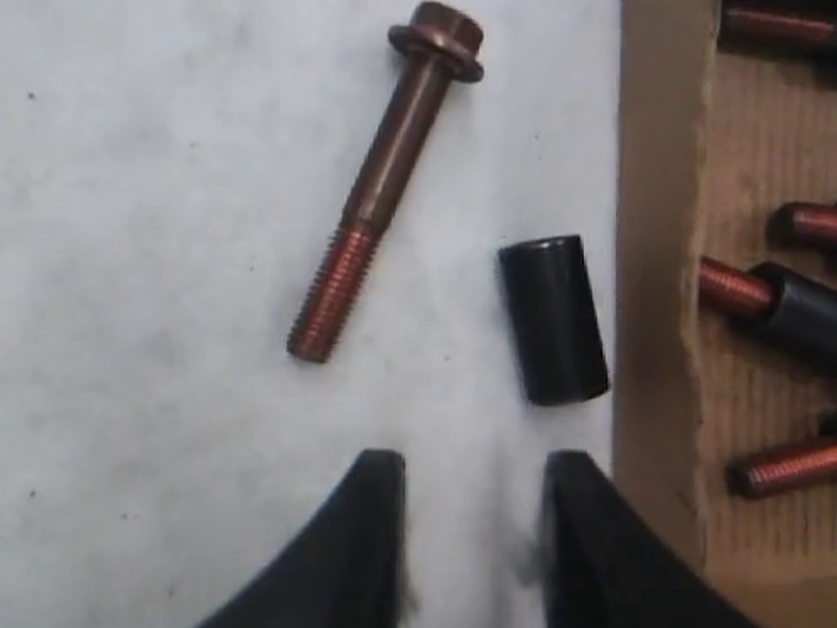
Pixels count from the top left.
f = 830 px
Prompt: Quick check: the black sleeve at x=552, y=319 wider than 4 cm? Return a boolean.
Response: False

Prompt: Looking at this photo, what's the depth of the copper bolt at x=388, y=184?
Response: It's about 16 cm away.

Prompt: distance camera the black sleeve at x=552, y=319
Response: That's 16 cm.

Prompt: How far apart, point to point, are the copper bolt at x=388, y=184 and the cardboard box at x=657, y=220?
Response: Close to 5 cm.

